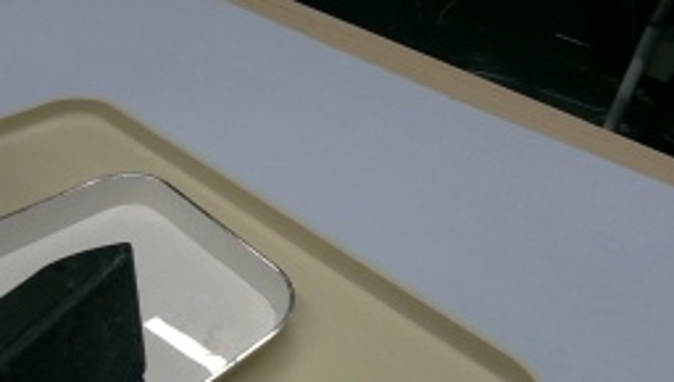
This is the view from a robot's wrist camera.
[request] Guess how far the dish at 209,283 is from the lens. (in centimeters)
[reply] 30.0 centimeters
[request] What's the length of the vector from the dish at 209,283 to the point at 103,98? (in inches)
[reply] 7.3 inches
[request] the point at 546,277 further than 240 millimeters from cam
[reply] Yes
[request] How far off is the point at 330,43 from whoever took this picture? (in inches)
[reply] 23.0 inches
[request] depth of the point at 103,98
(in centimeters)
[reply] 41.4 centimeters
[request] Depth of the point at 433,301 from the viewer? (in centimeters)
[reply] 28.7 centimeters
